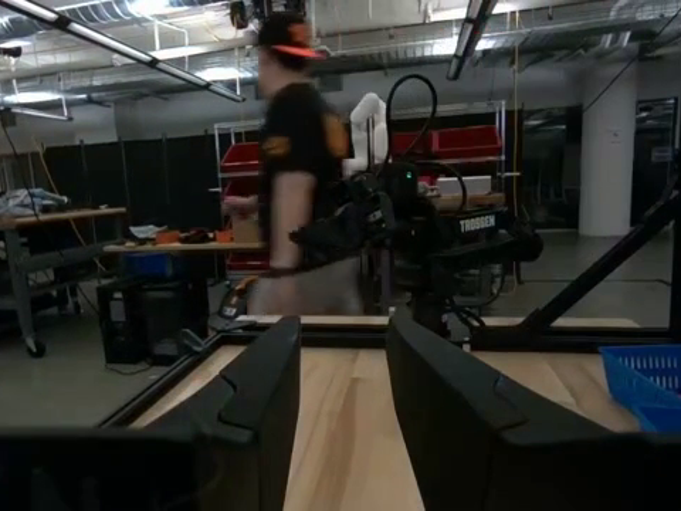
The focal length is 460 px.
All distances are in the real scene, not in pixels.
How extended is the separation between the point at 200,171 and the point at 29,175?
1826 millimetres

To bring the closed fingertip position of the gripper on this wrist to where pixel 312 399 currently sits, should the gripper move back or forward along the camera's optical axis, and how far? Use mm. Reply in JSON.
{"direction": "forward", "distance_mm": 484}

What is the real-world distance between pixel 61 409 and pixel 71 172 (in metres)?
3.344

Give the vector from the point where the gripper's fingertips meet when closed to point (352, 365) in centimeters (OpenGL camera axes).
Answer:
(1.5, -14.7, -59.0)

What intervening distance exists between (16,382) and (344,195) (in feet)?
9.622

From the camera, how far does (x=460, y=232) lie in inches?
30.11

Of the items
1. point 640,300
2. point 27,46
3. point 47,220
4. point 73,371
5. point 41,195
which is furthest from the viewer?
point 27,46

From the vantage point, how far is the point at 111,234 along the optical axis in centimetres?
393.5

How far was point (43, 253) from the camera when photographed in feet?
10.957

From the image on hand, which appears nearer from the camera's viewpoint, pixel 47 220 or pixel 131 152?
pixel 47 220

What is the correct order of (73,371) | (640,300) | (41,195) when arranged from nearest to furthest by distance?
(73,371) < (41,195) < (640,300)

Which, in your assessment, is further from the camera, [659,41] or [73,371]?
[659,41]

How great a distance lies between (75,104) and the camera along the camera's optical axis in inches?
198.29

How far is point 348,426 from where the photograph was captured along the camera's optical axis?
1.714 feet

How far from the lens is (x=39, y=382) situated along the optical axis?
2.641m

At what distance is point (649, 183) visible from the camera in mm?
5361

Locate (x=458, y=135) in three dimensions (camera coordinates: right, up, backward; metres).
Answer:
(1.011, 1.033, -4.047)

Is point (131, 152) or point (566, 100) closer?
point (131, 152)

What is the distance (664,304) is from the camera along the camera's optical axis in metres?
3.548

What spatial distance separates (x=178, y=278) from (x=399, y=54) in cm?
364.6

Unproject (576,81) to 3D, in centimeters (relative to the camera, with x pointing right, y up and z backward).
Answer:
(256.6, 189.7, -519.7)

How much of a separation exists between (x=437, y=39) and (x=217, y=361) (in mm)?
5090

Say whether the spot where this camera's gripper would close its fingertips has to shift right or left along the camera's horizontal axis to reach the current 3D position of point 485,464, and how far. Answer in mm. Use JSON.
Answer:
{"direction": "right", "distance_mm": 18}

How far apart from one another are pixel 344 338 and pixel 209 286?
9.661 ft

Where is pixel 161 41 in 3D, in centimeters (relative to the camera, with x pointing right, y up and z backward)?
(-192.2, 228.5, -477.4)

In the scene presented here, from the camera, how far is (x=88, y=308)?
13.827 feet

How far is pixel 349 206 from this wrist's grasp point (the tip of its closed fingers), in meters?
0.526
